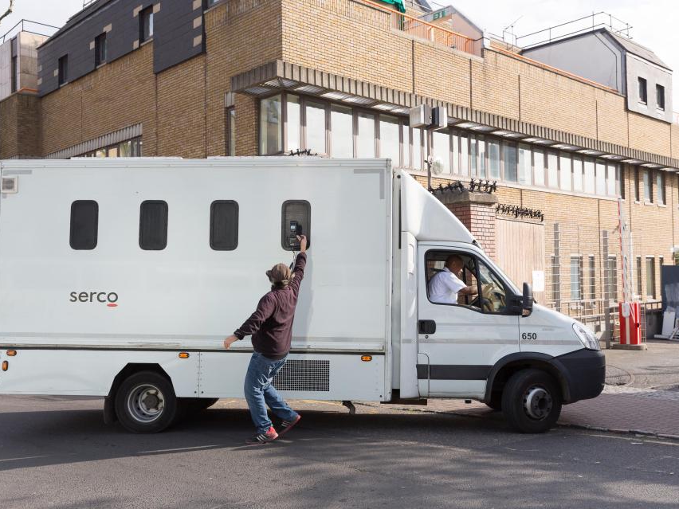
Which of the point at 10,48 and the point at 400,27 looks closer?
the point at 400,27

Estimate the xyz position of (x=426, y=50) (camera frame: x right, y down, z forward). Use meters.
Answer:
(2.18, -5.10, 18.28)

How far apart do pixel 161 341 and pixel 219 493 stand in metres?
2.52

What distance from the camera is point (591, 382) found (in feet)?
26.6

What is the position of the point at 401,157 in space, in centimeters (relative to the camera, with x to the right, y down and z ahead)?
(148, -234, 1757)

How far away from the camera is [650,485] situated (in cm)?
599

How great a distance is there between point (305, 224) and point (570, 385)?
11.1 ft

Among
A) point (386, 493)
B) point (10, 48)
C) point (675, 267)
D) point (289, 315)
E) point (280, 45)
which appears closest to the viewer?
point (386, 493)

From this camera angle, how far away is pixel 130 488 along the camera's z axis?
5.89 meters

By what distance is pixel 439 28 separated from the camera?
62.0ft

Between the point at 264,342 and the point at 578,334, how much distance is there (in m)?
3.50

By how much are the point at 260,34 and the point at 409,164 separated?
4.69m

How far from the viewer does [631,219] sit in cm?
2582

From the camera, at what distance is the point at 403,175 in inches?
315

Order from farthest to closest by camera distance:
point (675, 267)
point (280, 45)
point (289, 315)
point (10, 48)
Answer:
1. point (10, 48)
2. point (675, 267)
3. point (280, 45)
4. point (289, 315)

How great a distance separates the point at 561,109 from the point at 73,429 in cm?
1831

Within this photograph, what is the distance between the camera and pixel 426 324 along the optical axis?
802 cm

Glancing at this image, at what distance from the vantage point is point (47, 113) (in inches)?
1020

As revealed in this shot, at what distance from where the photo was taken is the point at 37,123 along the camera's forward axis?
1035 inches

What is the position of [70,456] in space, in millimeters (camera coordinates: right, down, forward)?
(-2577, 1939, 7013)

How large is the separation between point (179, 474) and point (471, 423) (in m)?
3.94

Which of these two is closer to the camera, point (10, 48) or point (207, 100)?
point (207, 100)

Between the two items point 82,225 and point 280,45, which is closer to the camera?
point 82,225
